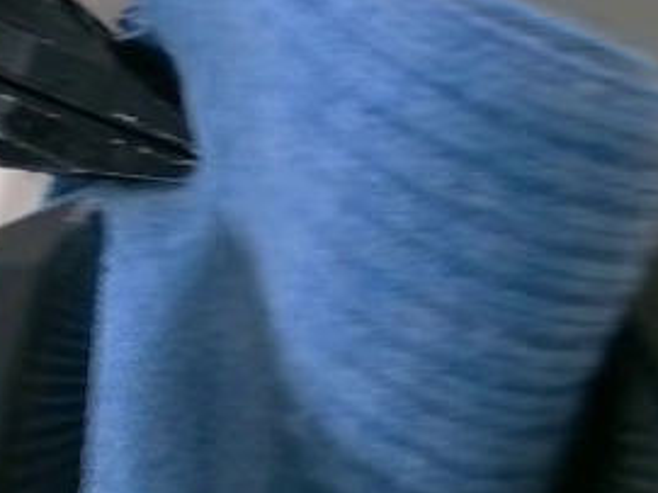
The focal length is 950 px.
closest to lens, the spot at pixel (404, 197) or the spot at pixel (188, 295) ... spot at pixel (404, 197)
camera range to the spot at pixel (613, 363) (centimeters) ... 7.1
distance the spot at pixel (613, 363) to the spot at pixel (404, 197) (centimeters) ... 1.9
